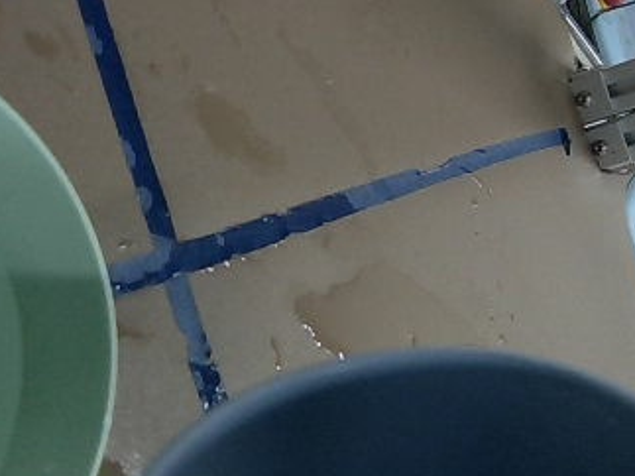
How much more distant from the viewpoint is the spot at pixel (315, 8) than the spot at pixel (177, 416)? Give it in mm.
The distance from the camera to the spot at pixel (315, 8) exceeds that to the spot at pixel (177, 416) by 107 millimetres.
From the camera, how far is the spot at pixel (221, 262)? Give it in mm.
The depth of the spot at pixel (221, 262) is 295 millimetres.
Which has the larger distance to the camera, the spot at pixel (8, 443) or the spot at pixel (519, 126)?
Ranking the spot at pixel (8, 443) and the spot at pixel (519, 126) by depth, the farther comes out as the spot at pixel (519, 126).
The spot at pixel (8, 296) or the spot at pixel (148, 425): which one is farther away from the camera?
From the camera's viewpoint, the farther of the spot at pixel (8, 296) and the spot at pixel (148, 425) is the spot at pixel (148, 425).
